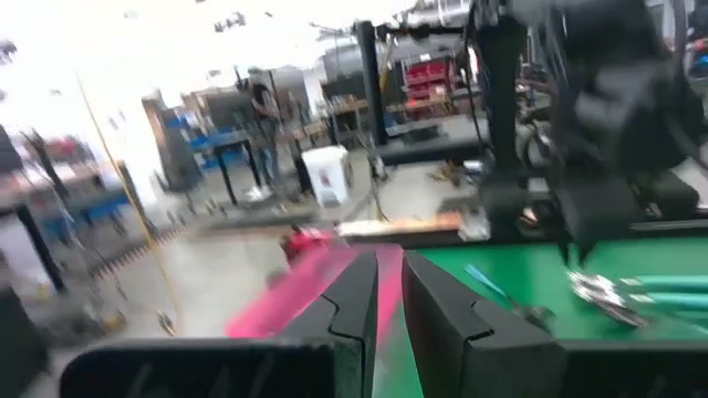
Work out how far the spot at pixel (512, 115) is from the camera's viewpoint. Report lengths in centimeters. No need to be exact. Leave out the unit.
58

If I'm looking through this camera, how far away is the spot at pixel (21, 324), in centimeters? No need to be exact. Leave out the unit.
196

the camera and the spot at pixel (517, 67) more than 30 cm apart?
Yes

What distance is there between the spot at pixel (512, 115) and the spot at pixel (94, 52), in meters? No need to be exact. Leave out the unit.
5.39

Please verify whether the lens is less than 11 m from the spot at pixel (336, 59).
Yes

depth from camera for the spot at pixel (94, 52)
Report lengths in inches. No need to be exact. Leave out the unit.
171

